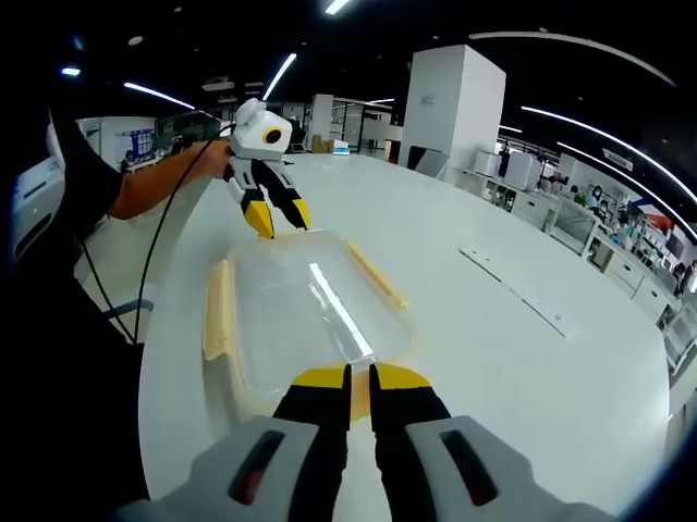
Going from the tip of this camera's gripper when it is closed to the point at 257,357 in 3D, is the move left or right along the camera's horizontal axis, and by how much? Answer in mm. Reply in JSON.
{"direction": "left", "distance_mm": 120}

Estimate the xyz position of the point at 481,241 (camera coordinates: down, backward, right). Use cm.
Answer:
(-5.9, -54.3, 31.5)

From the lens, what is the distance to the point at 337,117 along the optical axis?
18.445 feet

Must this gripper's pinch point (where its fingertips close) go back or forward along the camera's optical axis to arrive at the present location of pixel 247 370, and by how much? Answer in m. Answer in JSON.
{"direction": "forward", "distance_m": 0.066}

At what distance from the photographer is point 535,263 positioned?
0.48 metres

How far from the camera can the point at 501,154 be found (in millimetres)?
2283

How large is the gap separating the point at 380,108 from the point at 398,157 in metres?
3.41

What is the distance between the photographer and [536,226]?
1795 mm

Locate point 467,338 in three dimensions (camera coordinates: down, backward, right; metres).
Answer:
(0.098, -0.268, 0.139)

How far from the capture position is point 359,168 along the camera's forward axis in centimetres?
124.9

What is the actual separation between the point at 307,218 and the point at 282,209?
1.80 inches

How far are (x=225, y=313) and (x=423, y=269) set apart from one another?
32.7 centimetres

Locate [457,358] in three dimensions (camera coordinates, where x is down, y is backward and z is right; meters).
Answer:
(0.112, -0.240, 0.115)

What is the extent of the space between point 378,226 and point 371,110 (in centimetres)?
678.4

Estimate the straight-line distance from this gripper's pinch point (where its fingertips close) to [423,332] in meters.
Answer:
0.16

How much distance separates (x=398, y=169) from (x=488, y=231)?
0.93 metres

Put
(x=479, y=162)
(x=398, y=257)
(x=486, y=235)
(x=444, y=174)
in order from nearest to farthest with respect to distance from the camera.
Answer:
(x=398, y=257) → (x=486, y=235) → (x=479, y=162) → (x=444, y=174)

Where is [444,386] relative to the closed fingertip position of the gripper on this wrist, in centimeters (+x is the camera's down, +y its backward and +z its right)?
(7.5, -8.0, 7.7)

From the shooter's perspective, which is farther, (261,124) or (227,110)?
(227,110)

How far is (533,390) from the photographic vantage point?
0.628ft

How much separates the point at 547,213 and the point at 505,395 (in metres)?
2.30

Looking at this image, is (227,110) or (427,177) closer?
(427,177)

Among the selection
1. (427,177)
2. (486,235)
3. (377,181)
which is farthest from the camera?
(427,177)

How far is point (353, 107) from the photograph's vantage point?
18.068 ft

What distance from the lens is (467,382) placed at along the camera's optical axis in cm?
21.1

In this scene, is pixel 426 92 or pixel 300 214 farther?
pixel 426 92

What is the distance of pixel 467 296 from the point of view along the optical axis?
13.55 inches
